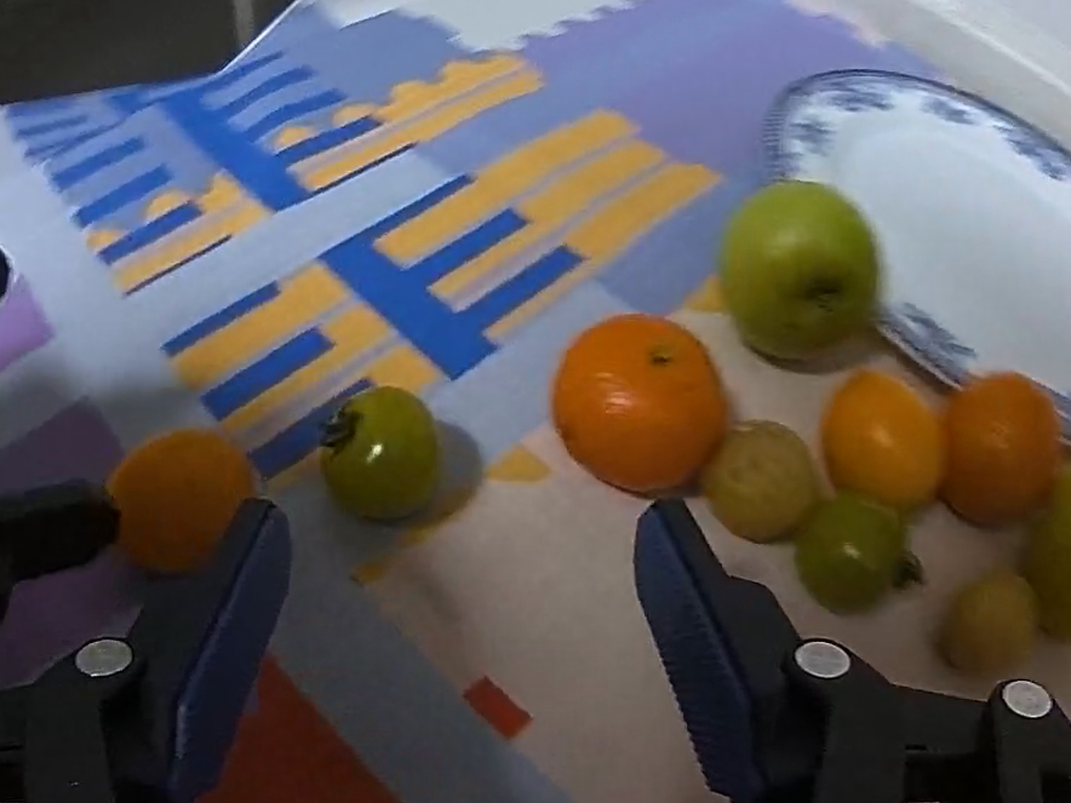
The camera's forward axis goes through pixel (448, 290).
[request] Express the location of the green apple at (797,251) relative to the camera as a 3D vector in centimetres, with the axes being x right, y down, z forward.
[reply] (8.8, -1.6, 18.1)
